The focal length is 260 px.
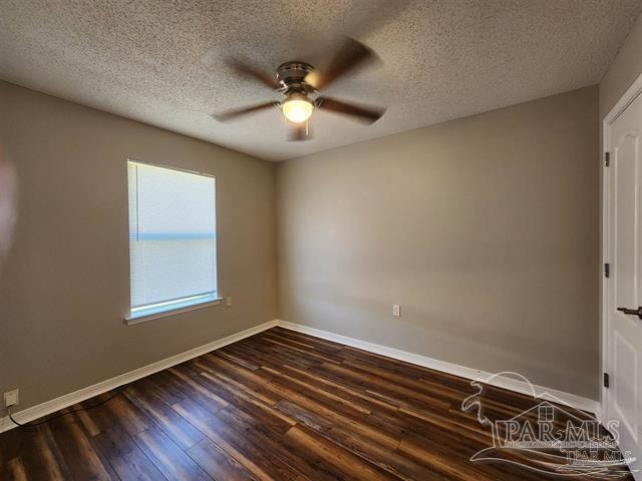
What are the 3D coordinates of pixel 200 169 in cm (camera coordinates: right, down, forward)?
(-138, -81, 301)

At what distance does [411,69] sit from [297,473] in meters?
2.55

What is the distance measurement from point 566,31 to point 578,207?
122 centimetres

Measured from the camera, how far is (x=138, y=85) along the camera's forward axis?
1.90 m

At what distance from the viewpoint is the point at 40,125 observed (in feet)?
6.46

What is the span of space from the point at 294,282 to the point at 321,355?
1159mm

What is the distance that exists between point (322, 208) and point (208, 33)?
2.24m

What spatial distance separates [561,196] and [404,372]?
6.54 ft

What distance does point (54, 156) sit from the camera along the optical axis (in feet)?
6.66

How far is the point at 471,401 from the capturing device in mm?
2084

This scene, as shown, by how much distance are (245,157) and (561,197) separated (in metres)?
3.32

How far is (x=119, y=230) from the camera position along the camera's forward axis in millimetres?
2383

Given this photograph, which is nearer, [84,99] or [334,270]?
[84,99]

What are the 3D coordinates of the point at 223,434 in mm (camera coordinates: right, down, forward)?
(-651, 1293, 1761)

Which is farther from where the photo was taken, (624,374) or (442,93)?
(442,93)

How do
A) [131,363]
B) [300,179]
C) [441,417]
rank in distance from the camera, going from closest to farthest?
1. [441,417]
2. [131,363]
3. [300,179]

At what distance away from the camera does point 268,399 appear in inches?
84.4

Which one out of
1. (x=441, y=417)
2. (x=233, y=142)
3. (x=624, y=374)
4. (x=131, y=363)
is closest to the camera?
(x=624, y=374)

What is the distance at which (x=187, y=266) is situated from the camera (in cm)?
295

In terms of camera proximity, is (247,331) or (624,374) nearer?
(624,374)

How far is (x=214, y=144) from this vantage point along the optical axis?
10.3ft

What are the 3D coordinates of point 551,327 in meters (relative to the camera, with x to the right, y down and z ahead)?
(1.83, 0.69, 2.10)

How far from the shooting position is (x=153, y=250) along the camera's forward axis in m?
2.65
